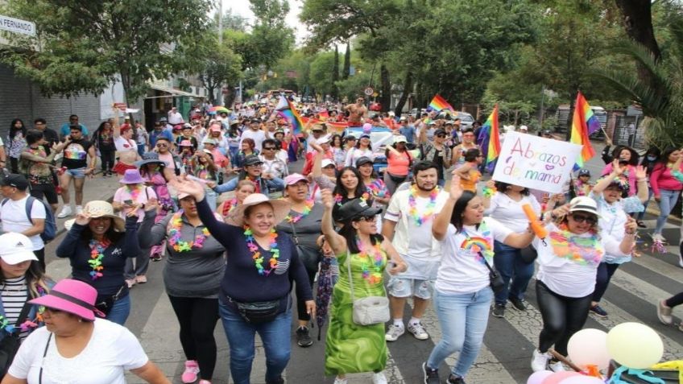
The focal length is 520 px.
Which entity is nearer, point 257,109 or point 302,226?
point 302,226

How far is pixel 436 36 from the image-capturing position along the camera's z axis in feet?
77.3

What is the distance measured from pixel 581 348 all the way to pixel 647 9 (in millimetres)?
11590

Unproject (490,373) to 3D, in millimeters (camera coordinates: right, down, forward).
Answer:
(1314, 1609, 4578)

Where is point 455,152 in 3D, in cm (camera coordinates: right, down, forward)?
(202, -70, 918)

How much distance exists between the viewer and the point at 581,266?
4.16 m

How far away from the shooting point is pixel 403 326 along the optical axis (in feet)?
17.3

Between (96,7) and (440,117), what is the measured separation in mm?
11404

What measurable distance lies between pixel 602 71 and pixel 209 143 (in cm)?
855

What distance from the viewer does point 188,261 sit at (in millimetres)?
3973

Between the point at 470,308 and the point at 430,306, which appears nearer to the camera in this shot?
the point at 470,308

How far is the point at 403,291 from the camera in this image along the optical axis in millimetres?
4973

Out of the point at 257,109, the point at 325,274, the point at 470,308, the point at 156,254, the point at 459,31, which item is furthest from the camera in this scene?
the point at 257,109

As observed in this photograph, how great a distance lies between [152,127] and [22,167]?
2221 centimetres

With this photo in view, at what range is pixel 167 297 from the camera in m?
6.16

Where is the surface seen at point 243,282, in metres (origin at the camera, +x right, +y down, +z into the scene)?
(-0.67, 0.62, 3.54)

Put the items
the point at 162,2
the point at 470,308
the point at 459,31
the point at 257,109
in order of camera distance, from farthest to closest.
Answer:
the point at 257,109 > the point at 459,31 > the point at 162,2 > the point at 470,308

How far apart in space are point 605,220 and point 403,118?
1307 centimetres

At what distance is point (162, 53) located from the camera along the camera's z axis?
550 inches

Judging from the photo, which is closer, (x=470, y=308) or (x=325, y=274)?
(x=470, y=308)

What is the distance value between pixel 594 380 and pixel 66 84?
12.9 metres

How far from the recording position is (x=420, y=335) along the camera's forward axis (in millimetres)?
5188

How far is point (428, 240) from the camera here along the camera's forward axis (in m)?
4.92
